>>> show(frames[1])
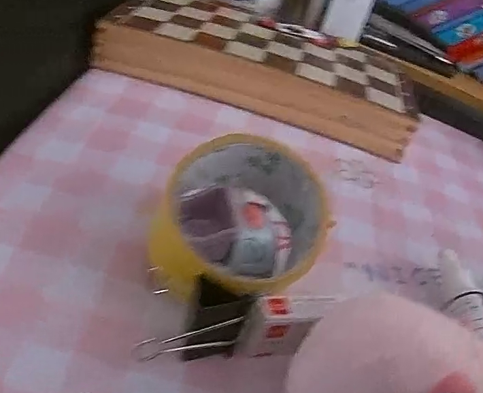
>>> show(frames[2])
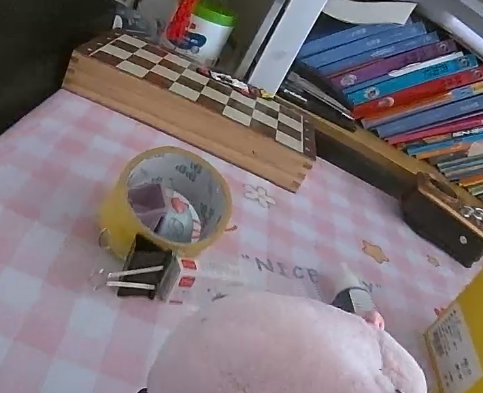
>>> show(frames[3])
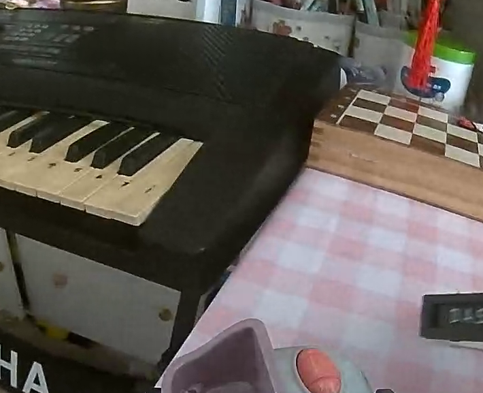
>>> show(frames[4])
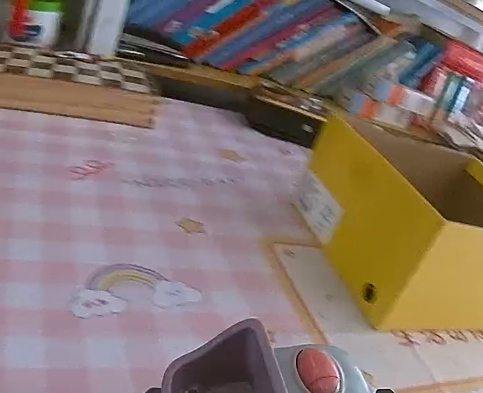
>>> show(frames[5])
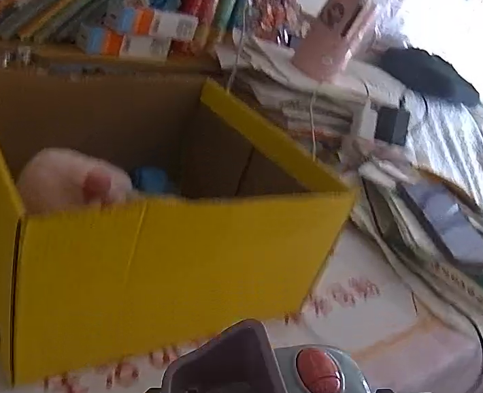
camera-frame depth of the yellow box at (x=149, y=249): 26.8 centimeters
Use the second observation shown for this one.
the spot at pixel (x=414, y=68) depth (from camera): 72.1 centimeters
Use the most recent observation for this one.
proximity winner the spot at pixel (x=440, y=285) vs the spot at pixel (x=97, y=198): the spot at pixel (x=97, y=198)
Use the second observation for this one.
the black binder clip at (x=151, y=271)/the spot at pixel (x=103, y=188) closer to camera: the black binder clip at (x=151, y=271)
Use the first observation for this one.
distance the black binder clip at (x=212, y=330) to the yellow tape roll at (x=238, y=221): 6.0 centimeters
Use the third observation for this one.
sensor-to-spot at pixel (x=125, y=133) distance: 43.6 centimeters
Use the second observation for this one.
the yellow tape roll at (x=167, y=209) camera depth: 35.8 centimeters
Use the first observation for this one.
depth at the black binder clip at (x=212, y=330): 22.1 centimeters
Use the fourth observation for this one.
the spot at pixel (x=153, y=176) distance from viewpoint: 54.5 centimeters
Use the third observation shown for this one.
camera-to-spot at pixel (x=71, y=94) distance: 48.2 centimeters
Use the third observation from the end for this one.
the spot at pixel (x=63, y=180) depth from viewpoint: 37.4 centimeters
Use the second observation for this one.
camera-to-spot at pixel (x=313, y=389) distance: 10.9 centimeters
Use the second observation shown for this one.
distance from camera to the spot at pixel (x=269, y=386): 11.0 centimeters
